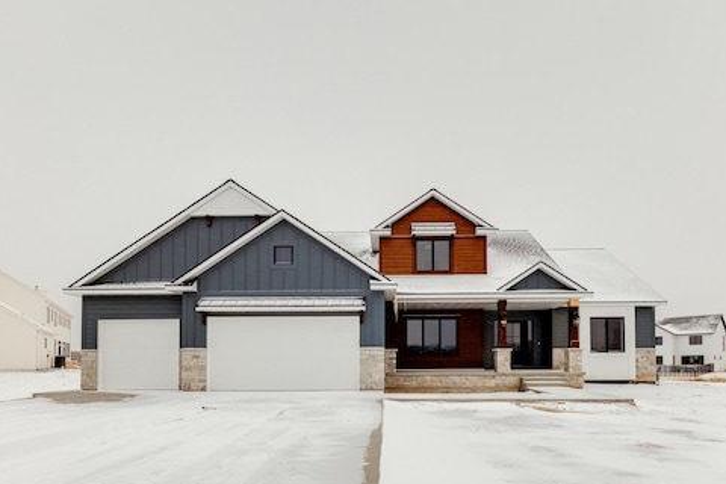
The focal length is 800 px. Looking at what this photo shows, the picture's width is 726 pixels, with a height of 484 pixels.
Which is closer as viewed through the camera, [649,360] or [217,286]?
[217,286]

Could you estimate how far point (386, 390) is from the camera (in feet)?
93.8

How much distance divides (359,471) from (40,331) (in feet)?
186

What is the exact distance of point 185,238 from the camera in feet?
101

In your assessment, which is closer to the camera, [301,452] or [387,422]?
[301,452]

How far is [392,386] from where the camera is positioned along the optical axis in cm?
2890

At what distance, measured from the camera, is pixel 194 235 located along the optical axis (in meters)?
30.9

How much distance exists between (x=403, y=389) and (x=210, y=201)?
10.2 m

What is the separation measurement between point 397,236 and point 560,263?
10.5 metres

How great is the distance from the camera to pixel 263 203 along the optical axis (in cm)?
3075

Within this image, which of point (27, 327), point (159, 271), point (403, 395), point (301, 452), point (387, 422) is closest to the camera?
point (301, 452)

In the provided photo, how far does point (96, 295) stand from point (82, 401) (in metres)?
5.90

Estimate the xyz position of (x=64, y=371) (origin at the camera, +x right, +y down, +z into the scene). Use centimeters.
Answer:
(-2263, 980, 6109)

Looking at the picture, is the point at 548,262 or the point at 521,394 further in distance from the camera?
the point at 548,262

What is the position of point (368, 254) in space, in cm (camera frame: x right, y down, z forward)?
(23, 56, 3521)

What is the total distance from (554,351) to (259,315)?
1248 cm

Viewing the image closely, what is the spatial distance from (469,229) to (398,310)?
4595 mm

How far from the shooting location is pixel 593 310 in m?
35.3

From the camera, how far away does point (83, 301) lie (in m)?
29.7

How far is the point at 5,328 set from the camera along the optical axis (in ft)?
197

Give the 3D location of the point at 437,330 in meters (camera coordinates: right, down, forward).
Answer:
(3.17, 3.74, 34.06)

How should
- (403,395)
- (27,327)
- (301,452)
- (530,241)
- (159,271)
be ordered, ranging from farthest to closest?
(27,327) > (530,241) > (159,271) > (403,395) > (301,452)

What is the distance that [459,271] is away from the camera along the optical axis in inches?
1282
